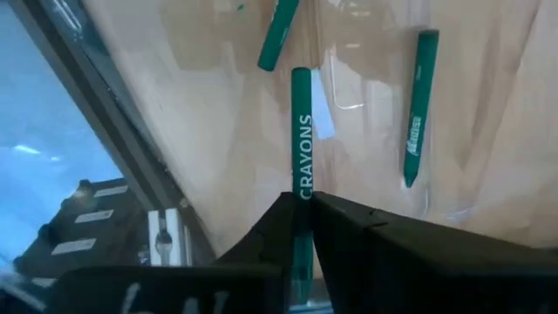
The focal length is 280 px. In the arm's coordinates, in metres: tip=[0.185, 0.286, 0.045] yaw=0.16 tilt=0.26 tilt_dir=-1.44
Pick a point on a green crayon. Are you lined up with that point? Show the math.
Green crayon: pixel (301, 131)
Spot straight below the gripper: (307, 203)
Error right in the image ≈ -0.004 m
Error up in the image ≈ 0.028 m
Image right, in the arm's axes = (cos(yaw), sin(yaw)) = (cos(0.16), sin(0.16)) = (0.987, 0.159)
Image up, in the arm's axes = (-sin(yaw), cos(yaw)) = (-0.159, 0.987)
Move = error right · image right + error up · image up = -0.004 · (0.987, 0.159) + 0.028 · (-0.159, 0.987) = (-0.008, 0.027) m
New position = tip + move = (0.185, 0.286) + (-0.008, 0.027) = (0.177, 0.313) m
Distance to move = √((-0.008)² + 0.027²) = 0.028 m
Lined up (within 0.02 m)? 0.028 ≥ 0.02, so no
